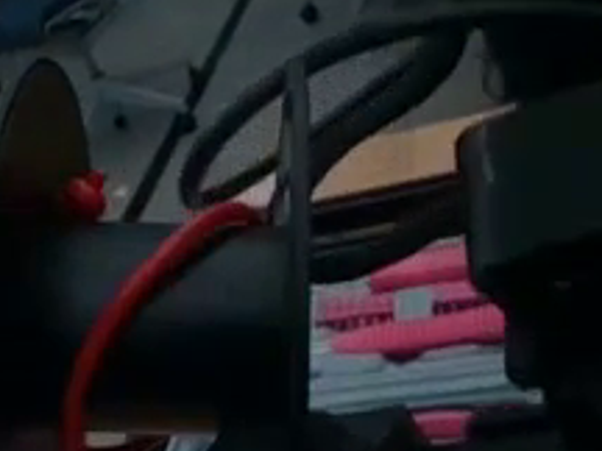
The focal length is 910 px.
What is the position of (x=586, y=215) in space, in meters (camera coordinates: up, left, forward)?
(0.001, -0.052, 0.171)

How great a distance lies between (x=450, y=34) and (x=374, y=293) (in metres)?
0.350

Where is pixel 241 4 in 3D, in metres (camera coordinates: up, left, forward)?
(0.916, 0.261, 3.835)

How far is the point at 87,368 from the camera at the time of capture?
0.112m

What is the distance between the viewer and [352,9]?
334.5cm

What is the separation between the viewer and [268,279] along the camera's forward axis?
0.383 feet

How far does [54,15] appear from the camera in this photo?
2862mm

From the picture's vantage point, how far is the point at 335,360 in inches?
20.28

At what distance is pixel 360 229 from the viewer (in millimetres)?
637

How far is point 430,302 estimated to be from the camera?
0.529 metres

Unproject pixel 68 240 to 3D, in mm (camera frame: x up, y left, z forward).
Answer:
(-2, 32, 121)

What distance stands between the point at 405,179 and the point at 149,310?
56.7cm

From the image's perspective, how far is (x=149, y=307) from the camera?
11.5 centimetres

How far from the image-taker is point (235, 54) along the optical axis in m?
3.364
